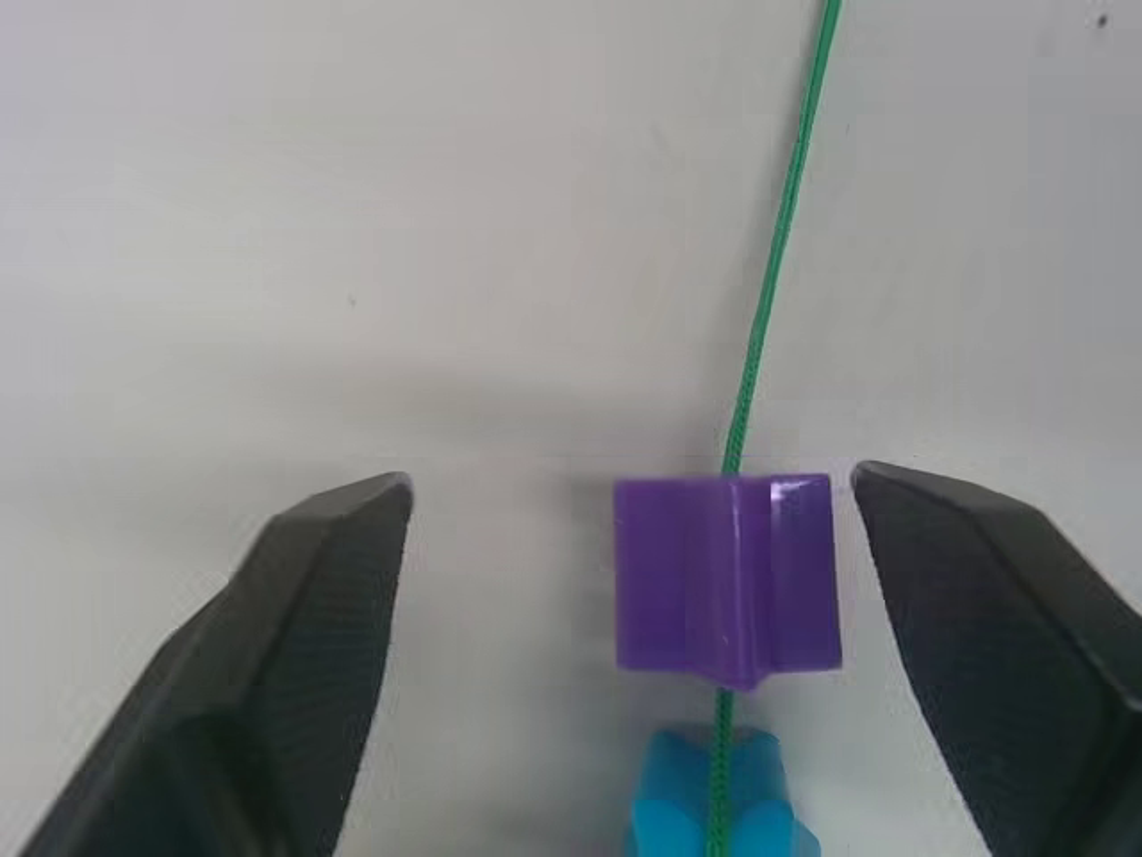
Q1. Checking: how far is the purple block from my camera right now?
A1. 8.9 cm

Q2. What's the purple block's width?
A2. 2.8 cm

